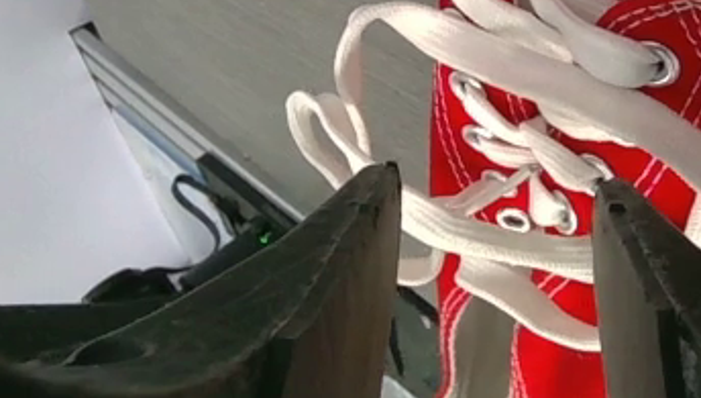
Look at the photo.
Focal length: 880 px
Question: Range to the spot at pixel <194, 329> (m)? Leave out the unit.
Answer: 0.084

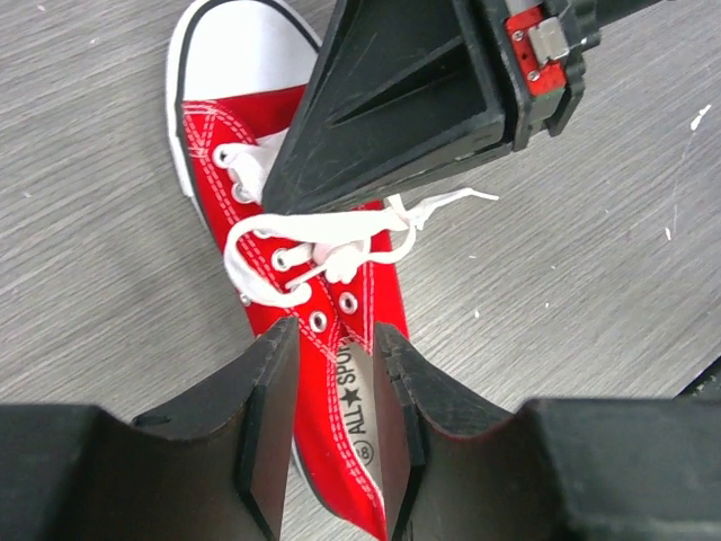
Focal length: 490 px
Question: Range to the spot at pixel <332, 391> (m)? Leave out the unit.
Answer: 0.199

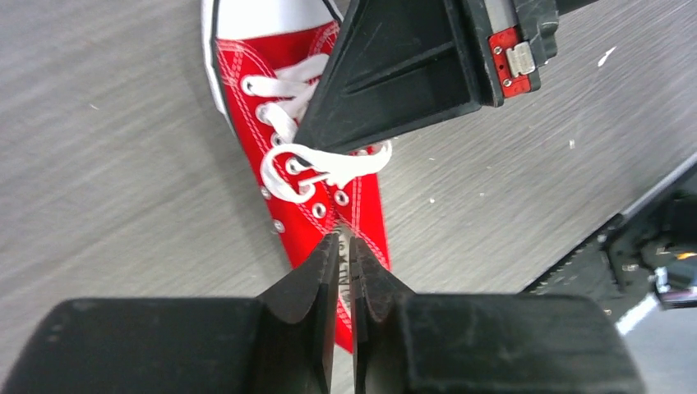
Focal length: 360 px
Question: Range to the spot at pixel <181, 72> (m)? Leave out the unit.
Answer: 0.213

